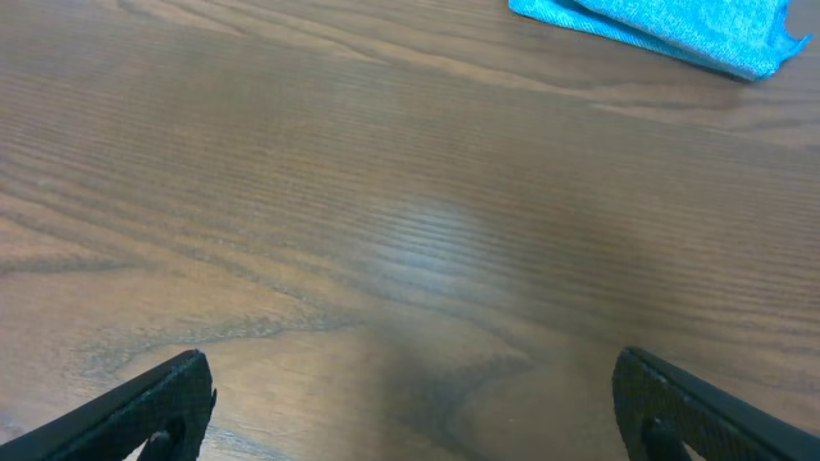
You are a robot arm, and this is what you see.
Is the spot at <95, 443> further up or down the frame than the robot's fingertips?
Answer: The spot at <95, 443> is further down in the frame.
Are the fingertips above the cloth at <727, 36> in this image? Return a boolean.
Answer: False.
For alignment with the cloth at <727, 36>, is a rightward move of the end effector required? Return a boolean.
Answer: True
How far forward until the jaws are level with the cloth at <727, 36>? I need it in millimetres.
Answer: Looks like 256 millimetres.
